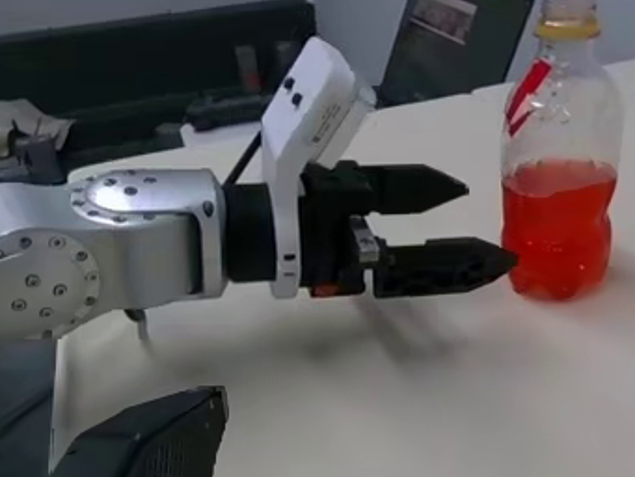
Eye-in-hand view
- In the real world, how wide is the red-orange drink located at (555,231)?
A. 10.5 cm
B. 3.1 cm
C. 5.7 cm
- C
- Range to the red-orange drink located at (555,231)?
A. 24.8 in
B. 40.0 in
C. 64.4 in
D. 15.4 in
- D
